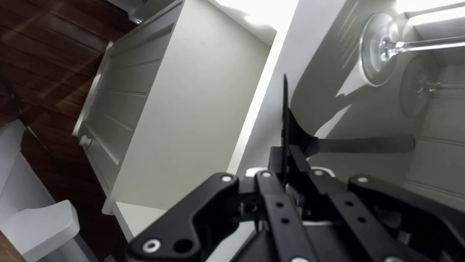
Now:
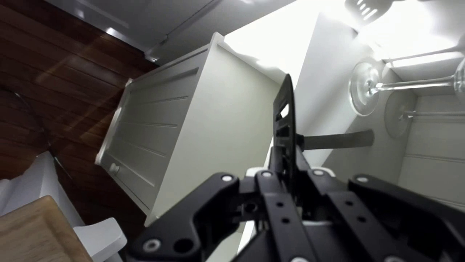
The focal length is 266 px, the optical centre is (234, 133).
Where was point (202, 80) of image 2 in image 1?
[176, 39]
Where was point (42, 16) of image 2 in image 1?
out of view
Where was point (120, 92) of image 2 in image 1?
[100, 57]
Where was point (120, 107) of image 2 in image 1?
[99, 74]
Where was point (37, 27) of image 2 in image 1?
out of view
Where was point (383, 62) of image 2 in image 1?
[406, 15]
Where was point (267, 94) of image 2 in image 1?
[256, 59]
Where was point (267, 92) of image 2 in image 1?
[256, 57]
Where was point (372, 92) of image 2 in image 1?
[390, 54]
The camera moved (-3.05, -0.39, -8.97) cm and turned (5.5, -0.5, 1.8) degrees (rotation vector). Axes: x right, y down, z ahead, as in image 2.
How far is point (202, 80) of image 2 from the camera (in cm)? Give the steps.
In image 1: (176, 39)
Lens distortion: small
Without the rotation = (176, 39) rotated by (-5.5, 0.5, -1.8) degrees = (178, 69)
Shift in x = 178 - 202 = -24 px
Pixels from centre = 178 - 234 = -56 px
Depth = (focal length * move right - pixels from centre * move ahead) / shift = (266 * (-3.05) - (-56) * (-8.97)) / (-24) = (-811.3 - 502.32) / (-24) = -1313.62 / (-24) = 54.7 cm
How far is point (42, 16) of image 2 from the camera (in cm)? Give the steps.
In image 1: out of view, so can't triangulate
Depth: about 108.6 cm
